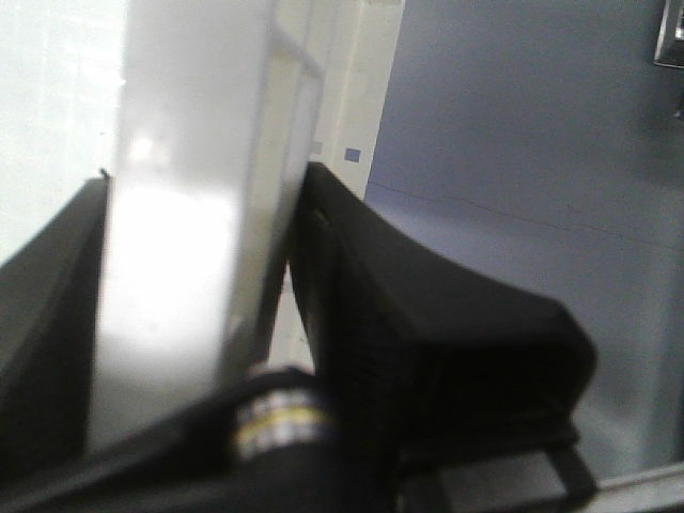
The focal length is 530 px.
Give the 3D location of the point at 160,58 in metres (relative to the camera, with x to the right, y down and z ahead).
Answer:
(-0.025, -0.025, 0.074)

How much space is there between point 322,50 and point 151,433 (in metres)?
0.100

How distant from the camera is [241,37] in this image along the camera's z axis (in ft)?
0.240

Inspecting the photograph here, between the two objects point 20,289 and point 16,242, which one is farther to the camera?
point 16,242

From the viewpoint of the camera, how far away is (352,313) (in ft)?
0.261

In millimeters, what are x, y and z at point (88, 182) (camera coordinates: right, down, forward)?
(-53, -12, 113)

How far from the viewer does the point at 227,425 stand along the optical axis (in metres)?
0.061

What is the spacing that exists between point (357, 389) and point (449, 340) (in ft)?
0.080

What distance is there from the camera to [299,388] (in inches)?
2.52

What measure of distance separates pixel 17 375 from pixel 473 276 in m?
0.059

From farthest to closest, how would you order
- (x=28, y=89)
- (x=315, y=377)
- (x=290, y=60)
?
(x=28, y=89) → (x=290, y=60) → (x=315, y=377)

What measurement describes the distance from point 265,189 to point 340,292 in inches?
0.83

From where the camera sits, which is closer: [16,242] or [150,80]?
[150,80]

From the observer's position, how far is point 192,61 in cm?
7.4

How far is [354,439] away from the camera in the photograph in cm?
7.2

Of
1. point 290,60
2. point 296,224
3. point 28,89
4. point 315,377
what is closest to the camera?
point 315,377

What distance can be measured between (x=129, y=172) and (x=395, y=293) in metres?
0.042

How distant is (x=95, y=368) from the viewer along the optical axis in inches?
3.22

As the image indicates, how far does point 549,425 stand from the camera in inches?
2.54

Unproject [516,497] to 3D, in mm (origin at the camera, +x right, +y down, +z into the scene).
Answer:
(20, 29, 60)

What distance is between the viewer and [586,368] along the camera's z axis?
0.061 meters
